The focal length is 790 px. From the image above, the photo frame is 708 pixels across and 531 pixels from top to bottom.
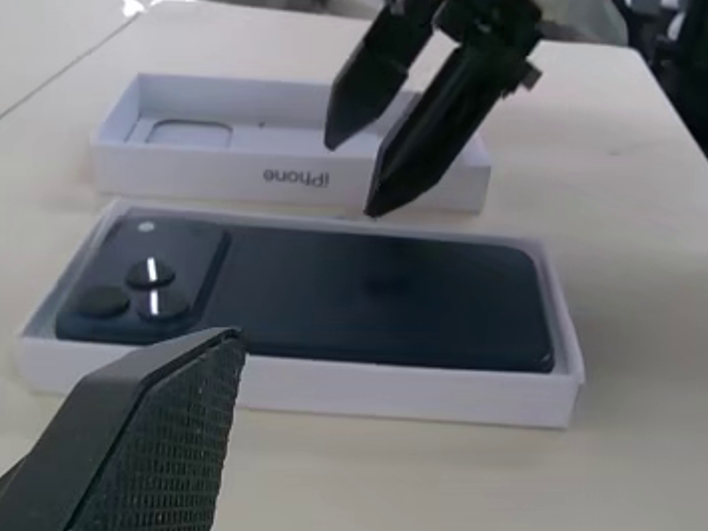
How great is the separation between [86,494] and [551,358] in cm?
20.7

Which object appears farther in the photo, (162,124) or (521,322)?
(162,124)

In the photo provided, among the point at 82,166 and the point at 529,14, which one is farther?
the point at 82,166

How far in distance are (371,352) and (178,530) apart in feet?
0.557

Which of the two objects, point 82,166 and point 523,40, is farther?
point 82,166

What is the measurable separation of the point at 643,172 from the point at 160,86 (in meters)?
0.272

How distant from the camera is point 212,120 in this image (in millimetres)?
439

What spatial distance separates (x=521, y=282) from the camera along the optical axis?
290 mm

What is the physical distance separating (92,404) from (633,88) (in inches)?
22.43

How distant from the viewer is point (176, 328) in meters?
0.253

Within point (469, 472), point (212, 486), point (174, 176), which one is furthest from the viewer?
point (174, 176)

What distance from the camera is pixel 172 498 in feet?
0.267

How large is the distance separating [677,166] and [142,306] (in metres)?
0.329

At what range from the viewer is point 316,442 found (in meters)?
0.246

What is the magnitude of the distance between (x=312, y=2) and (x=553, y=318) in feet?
2.335

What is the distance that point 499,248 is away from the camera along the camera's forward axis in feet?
1.019

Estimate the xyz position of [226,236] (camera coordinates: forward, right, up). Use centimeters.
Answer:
(30.2, -4.7, 1.1)

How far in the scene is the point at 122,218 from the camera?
0.310m

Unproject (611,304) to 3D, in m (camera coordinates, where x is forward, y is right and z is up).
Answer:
(0.319, 0.107, -0.016)

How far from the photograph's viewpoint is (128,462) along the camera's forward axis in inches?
2.78

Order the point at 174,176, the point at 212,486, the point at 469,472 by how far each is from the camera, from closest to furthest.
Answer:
1. the point at 212,486
2. the point at 469,472
3. the point at 174,176

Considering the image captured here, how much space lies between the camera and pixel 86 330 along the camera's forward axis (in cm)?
25.3

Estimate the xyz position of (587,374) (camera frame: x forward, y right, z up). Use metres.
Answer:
(0.277, 0.085, -0.040)
